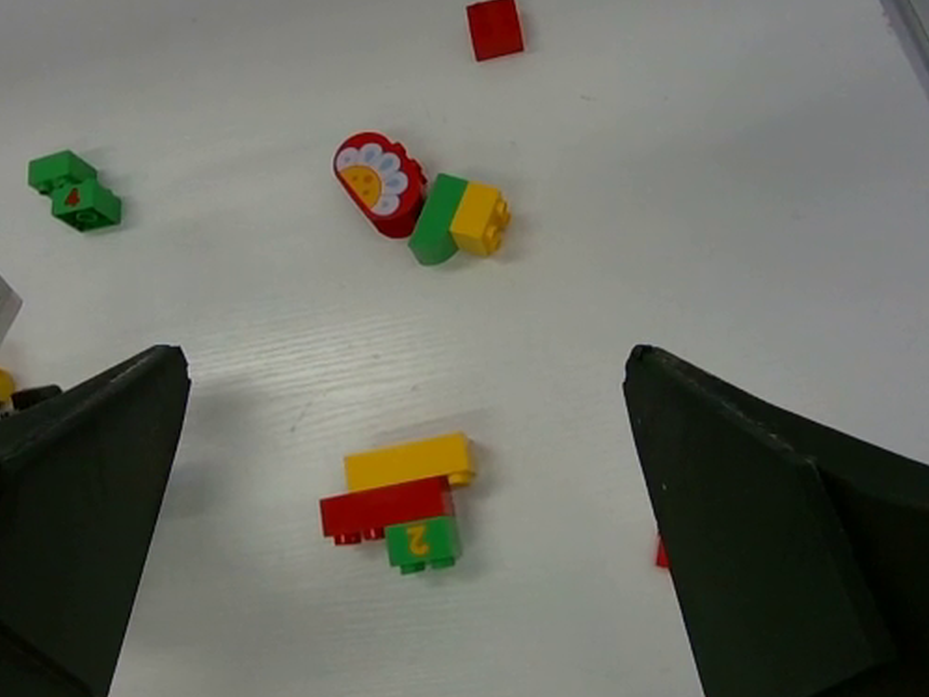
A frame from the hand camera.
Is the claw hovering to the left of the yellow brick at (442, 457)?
Yes.

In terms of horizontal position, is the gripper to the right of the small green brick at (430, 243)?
No.

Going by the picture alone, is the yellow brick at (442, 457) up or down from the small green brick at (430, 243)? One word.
down

